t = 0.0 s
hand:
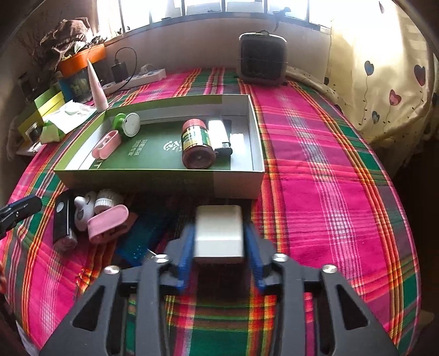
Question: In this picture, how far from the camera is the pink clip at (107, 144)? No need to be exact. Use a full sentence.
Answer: The estimated depth of the pink clip at (107, 144) from the camera is 18 cm.

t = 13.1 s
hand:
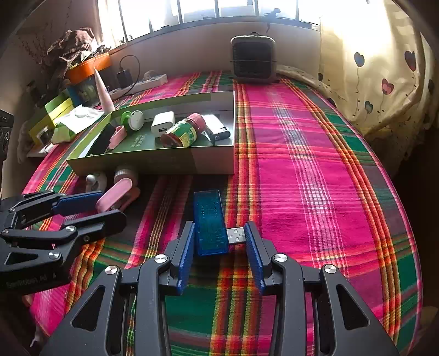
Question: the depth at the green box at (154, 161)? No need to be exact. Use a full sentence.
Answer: The green box at (154, 161) lies at roughly 16 cm from the camera.

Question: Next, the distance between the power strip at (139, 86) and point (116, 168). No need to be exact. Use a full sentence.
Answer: The vector from the power strip at (139, 86) to point (116, 168) has a length of 45 cm.

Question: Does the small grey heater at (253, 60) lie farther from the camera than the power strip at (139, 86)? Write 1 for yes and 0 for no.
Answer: 0

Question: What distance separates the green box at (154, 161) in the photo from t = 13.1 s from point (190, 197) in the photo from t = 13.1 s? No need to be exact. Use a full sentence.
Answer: The distance from the green box at (154, 161) in the photo from t = 13.1 s to point (190, 197) in the photo from t = 13.1 s is 5 cm.

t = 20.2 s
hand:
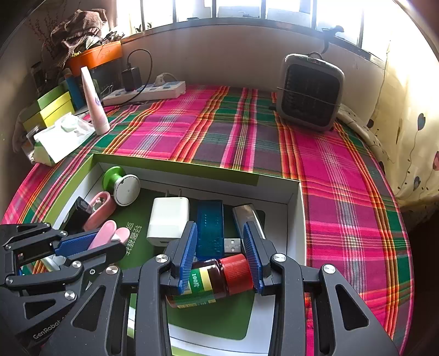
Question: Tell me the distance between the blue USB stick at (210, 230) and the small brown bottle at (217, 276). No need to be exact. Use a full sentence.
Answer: The actual distance between the blue USB stick at (210, 230) and the small brown bottle at (217, 276) is close to 4 cm.

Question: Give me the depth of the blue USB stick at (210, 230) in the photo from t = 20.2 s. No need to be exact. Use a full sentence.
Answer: The range from the camera to the blue USB stick at (210, 230) in the photo from t = 20.2 s is 13 cm.

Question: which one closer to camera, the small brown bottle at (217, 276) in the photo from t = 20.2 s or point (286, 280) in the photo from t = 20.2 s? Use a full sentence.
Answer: Of the small brown bottle at (217, 276) in the photo from t = 20.2 s and point (286, 280) in the photo from t = 20.2 s, the lower depth value goes to point (286, 280) in the photo from t = 20.2 s.

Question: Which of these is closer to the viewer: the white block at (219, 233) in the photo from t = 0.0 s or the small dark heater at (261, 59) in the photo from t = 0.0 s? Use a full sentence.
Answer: Measured from the camera, the closer of the white block at (219, 233) in the photo from t = 0.0 s and the small dark heater at (261, 59) in the photo from t = 0.0 s is the white block.

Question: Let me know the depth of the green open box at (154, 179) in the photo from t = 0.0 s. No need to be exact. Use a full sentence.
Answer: The camera is separated from the green open box at (154, 179) in the photo from t = 0.0 s by 13 cm.

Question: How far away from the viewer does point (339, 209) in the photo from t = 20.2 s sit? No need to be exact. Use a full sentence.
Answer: The z-distance from the camera to point (339, 209) in the photo from t = 20.2 s is 16 cm.

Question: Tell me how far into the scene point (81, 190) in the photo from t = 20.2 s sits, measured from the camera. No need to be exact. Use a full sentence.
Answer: The depth of point (81, 190) in the photo from t = 20.2 s is 16 cm.

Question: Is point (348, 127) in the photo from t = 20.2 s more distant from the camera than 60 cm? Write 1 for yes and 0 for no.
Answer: 0

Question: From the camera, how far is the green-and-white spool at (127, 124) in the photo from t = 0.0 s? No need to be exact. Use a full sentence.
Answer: The green-and-white spool at (127, 124) in the photo from t = 0.0 s appears at a camera distance of 20 cm.

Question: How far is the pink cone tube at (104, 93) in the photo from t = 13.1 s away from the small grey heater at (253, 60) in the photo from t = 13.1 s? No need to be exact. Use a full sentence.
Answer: The pink cone tube at (104, 93) in the photo from t = 13.1 s and the small grey heater at (253, 60) in the photo from t = 13.1 s are 38 cm apart.

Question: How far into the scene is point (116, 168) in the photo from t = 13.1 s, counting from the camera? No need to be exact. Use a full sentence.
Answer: The picture puts point (116, 168) in the photo from t = 13.1 s at a depth of 16 cm.

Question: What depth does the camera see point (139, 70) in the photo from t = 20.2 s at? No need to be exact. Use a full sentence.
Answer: Point (139, 70) in the photo from t = 20.2 s appears at a camera distance of 46 cm.

